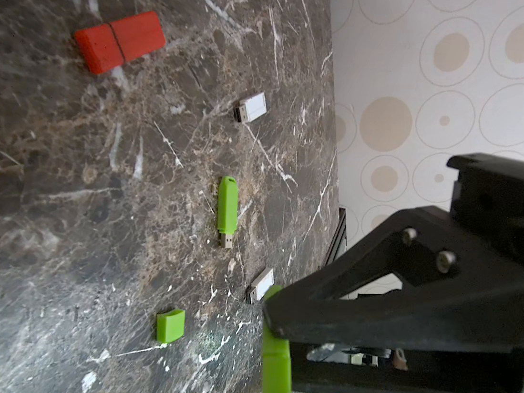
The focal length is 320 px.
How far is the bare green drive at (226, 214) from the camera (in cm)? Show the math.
True size ≈ 5.5 cm
Opposite edges: (225, 247), (228, 176)
Apparent size = √((228 − 225)² + (247 − 176)²) = 71 px
Depth = focal length × true size / apparent size = 320 × 5.5 / 71 = 24.8 cm
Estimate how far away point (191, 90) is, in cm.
22.4
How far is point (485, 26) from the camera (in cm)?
55.3
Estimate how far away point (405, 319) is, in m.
0.095
